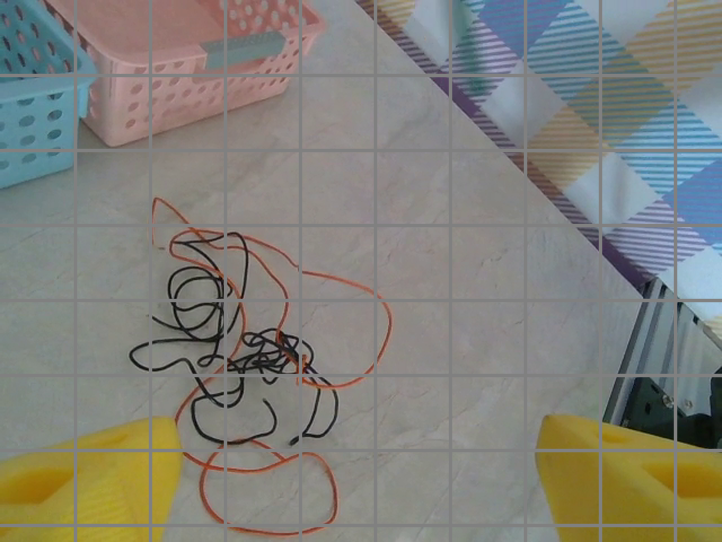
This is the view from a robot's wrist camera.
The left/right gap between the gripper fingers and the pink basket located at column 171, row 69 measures 12.0 centimetres to the left.
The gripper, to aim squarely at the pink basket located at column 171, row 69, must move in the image up.
